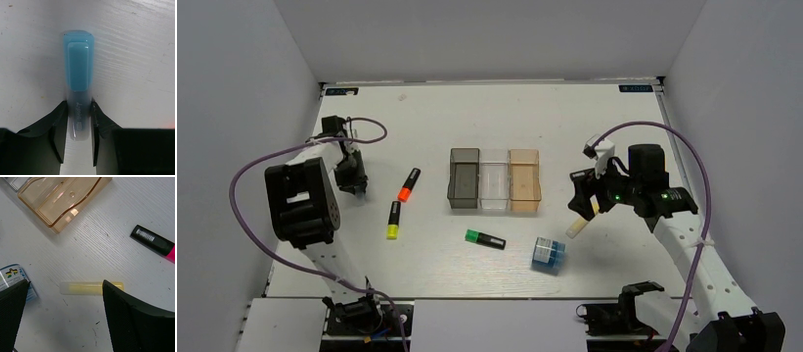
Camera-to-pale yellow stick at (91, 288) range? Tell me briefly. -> 11.0 in from the camera.
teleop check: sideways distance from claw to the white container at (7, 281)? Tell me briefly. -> About 3.9 in to the left.
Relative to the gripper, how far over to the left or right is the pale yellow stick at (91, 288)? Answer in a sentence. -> I'd say 1.8 in to the right.
